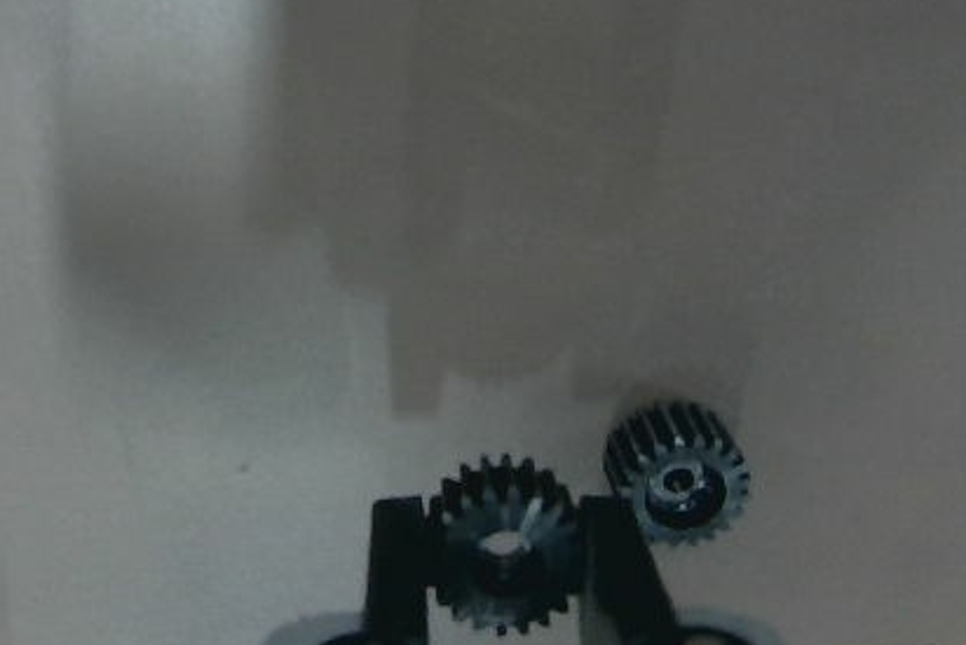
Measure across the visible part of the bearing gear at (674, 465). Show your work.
True size ≈ 2.2 cm
Endpoints: (638, 411), (716, 528)
Apparent size = √((716 − 638)² + (528 − 411)²) = 141 px
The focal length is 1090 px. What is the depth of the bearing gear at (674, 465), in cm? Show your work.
Depth = focal length × true size ÷ apparent size = 1090 × 2.2 ÷ 141 = 17.0 cm
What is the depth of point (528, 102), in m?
0.16
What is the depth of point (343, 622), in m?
0.19
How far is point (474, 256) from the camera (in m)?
0.17
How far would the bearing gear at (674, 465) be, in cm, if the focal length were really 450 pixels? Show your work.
Depth = focal length × true size ÷ apparent size = 450 × 2.2 ÷ 141 = 7.0 cm
